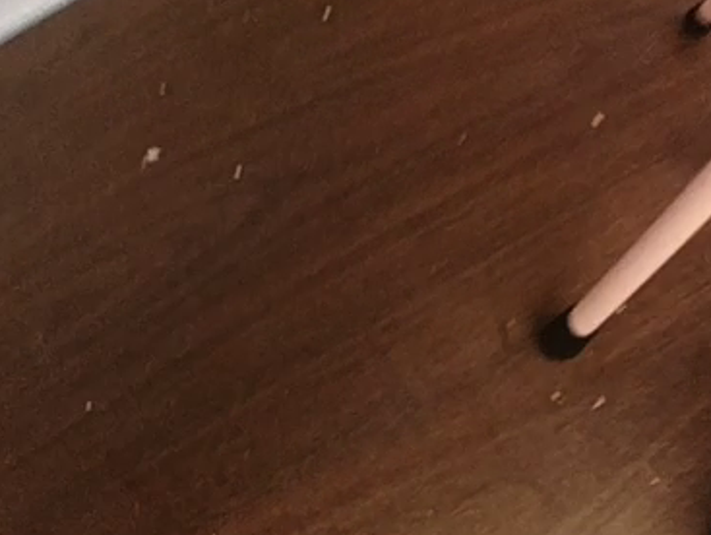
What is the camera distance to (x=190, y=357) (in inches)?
12.29

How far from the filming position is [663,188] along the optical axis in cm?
32.5

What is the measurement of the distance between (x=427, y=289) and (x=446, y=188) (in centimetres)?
5.7

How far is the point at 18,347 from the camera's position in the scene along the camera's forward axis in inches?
12.73

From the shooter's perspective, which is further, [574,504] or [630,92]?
[630,92]

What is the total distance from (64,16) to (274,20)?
167 mm

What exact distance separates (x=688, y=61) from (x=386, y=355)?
26.6 cm

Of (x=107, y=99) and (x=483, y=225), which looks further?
(x=107, y=99)

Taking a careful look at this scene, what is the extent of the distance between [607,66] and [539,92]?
0.050m

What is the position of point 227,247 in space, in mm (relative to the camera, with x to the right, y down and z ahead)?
(-66, -10, 334)

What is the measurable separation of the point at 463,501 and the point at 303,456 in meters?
0.075

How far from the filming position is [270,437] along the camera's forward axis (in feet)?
0.960

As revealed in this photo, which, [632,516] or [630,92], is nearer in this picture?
[632,516]

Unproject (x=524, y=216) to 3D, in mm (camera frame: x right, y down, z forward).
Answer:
(86, -27, 326)

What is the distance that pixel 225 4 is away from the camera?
40.9cm

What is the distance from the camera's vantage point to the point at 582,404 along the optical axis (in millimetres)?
284

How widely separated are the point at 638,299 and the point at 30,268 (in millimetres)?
328

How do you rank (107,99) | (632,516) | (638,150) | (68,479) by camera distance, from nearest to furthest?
1. (632,516)
2. (68,479)
3. (638,150)
4. (107,99)

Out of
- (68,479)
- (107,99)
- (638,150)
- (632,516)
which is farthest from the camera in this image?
(107,99)

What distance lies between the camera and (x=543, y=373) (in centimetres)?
29.2

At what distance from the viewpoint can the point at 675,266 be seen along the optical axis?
30.6 centimetres

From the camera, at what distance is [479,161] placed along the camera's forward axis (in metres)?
0.341

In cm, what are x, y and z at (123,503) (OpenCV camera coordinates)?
(-11.3, 11.0, 28.6)
